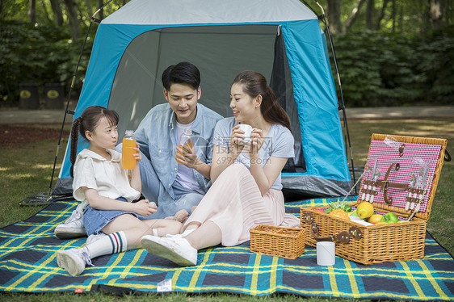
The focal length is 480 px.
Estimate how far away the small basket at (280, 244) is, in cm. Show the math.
Opposite edges: (249, 240), (305, 244)
Actual size ≈ 27.5 cm
Size in pixels = √((305 - 249)² + (244 - 240)²) = 56 px
Depth = focal length · actual size / size in pixels = 480 · 27.5 / 56 = 235.7 cm
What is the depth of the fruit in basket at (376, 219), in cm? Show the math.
Opposite edges: (367, 219), (380, 219)
Actual size ≈ 6.7 cm
Size in pixels = 380 - 367 = 13 px
Depth = focal length · actual size / size in pixels = 480 · 6.7 / 13 = 247.4 cm
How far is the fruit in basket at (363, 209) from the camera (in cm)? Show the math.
Opposite edges: (364, 201), (364, 219)
Actual size ≈ 9.4 cm
Size in pixels = 219 - 201 = 18 px
Depth = focal length · actual size / size in pixels = 480 · 9.4 / 18 = 250.7 cm
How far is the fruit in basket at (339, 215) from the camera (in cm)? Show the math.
Opposite edges: (329, 212), (350, 218)
Actual size ≈ 11.1 cm
Size in pixels = √((350 - 329)² + (218 - 212)²) = 22 px
Depth = focal length · actual size / size in pixels = 480 · 11.1 / 22 = 242.2 cm
